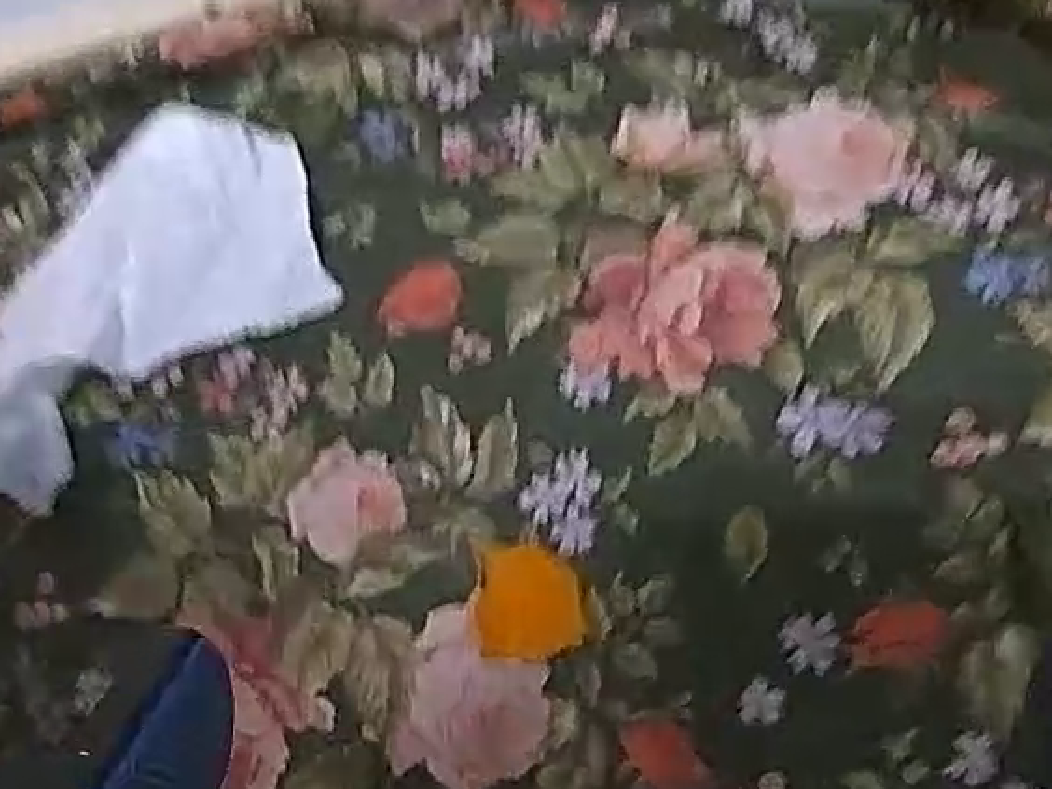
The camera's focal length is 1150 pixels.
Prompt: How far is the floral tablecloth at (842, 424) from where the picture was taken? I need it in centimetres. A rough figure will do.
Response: 29 cm

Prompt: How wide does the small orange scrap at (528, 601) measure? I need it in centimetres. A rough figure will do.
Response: 3 cm

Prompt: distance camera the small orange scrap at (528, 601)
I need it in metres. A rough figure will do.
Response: 0.28 m

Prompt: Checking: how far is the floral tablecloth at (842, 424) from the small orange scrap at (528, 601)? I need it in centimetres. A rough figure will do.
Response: 9 cm

